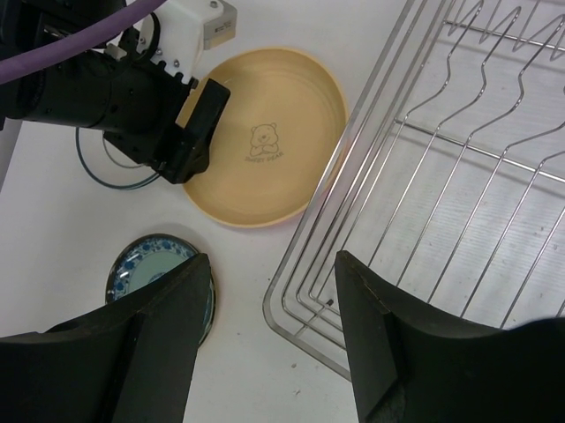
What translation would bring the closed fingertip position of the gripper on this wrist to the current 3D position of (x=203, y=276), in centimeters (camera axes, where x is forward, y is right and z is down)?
(-1.2, -2.6, 0.5)

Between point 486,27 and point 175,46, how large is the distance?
300 mm

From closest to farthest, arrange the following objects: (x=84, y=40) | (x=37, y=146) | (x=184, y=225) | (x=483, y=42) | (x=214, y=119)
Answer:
(x=84, y=40) < (x=214, y=119) < (x=483, y=42) < (x=184, y=225) < (x=37, y=146)

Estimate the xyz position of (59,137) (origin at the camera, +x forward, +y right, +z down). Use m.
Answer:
(0.519, -0.338, -0.116)

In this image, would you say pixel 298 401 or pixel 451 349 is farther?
pixel 298 401

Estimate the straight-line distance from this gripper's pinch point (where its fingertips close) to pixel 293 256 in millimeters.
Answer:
233

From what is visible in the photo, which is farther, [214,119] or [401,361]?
[214,119]

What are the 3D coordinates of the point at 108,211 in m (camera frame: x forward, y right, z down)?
(0.470, -0.239, -0.003)

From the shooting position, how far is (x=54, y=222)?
0.500 m

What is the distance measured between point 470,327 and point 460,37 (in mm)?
371

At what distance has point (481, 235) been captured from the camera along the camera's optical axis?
0.322 meters

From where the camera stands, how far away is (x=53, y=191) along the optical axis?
0.509 meters

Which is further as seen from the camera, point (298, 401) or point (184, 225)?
point (184, 225)

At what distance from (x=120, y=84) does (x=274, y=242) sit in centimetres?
21.6

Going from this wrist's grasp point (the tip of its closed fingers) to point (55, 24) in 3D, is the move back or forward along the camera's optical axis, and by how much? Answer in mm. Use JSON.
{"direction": "forward", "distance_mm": 47}

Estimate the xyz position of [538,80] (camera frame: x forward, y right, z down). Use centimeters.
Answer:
(32.3, 23.8, -12.5)

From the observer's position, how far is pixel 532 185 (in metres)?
0.314

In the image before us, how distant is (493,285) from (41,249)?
0.574 meters

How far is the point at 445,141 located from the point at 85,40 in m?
0.310

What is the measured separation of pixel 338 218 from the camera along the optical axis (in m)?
0.368

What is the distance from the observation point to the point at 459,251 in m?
0.327

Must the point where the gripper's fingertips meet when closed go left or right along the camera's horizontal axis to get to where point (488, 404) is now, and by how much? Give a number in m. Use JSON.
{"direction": "right", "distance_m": 0.031}

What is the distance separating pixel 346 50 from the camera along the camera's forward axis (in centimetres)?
38.9

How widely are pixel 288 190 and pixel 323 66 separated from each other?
132mm

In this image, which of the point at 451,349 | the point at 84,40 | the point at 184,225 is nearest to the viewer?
the point at 451,349

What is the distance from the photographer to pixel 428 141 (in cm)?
34.8

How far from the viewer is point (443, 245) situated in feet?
1.087
